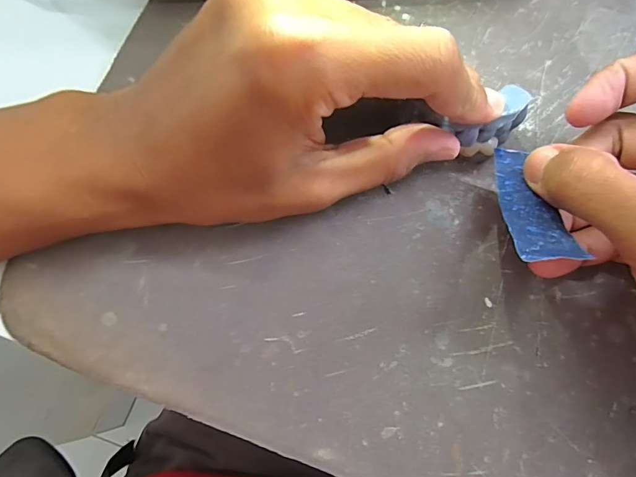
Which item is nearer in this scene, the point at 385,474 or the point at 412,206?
the point at 385,474

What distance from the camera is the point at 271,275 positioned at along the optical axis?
6.80 inches

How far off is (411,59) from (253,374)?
12.7 centimetres

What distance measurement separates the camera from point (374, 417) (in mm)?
153

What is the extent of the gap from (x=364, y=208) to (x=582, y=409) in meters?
0.118

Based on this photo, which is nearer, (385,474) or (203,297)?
(385,474)

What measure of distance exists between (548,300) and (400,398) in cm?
7.3

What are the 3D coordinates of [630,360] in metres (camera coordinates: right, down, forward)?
(0.125, 0.049, 0.148)

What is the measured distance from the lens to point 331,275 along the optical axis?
0.169 m

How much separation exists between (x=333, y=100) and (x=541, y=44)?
136 mm

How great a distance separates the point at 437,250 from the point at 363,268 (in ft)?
0.106

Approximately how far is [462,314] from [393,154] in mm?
71

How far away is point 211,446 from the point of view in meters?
0.402

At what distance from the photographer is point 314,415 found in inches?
6.17

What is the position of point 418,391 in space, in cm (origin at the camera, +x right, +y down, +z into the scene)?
(4.0, 6.0, 15.4)

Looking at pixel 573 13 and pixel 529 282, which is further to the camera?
pixel 573 13

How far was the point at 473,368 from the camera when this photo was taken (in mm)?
153

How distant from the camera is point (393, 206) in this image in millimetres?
174

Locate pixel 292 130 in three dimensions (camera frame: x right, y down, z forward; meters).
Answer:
(-0.007, -0.032, 0.123)

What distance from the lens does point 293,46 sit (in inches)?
4.06

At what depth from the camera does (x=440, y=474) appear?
145 millimetres
